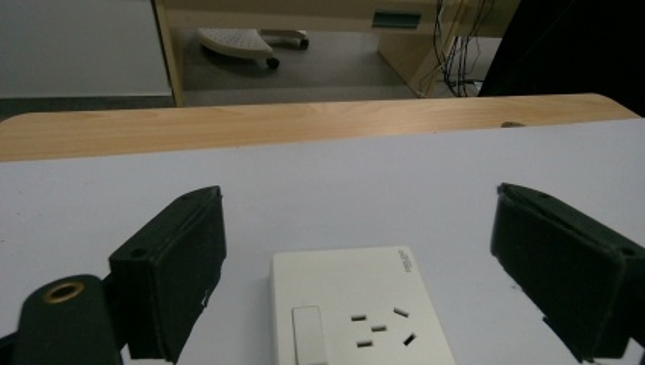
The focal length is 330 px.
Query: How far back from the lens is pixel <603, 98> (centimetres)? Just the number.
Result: 51.8
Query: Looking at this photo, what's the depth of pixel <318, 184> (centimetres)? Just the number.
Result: 26.9
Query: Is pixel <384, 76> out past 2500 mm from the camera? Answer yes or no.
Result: No.
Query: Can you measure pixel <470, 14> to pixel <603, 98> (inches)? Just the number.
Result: 42.2
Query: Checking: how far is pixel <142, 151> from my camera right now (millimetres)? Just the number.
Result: 297
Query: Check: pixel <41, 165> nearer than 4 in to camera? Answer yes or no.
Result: No.
